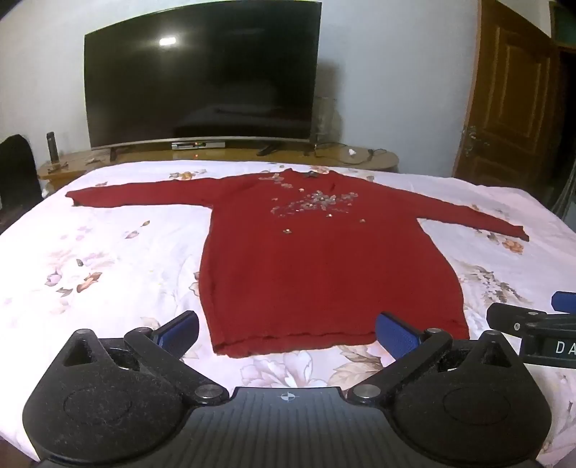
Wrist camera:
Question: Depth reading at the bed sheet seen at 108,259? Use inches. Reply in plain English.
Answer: The range from the camera to the bed sheet seen at 108,259 is 14.0 in.

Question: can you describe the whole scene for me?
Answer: it's a room with pale walls, where a red garment lies flat with its sleeves stretched out on a white sheet with a flower pattern. a large tv sits on a low wooden stand behind it, and there's a brown wooden door on the right. black gripper parts with blue pads fill the bottom of the view.

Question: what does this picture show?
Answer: a long-sleeved red top is spread out on a floral sheet, with black gripper parts in the foreground and a big screen behind it.

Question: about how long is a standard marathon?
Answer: about 42.2 kilometres

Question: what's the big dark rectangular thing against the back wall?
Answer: a television

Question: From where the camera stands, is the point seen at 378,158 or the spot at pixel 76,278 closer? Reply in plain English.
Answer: For the point seen at 378,158 versus the spot at pixel 76,278, closer to the camera is the spot at pixel 76,278.

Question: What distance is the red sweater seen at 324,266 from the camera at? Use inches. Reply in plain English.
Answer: The camera sees the red sweater seen at 324,266 at a depth of 14.7 in.

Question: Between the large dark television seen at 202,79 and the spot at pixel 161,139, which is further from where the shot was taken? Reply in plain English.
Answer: In terms of distance to the camera, between the spot at pixel 161,139 and the large dark television seen at 202,79 the larger belongs to the spot at pixel 161,139.

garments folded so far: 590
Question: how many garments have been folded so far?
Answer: 590 garments have been folded so far.

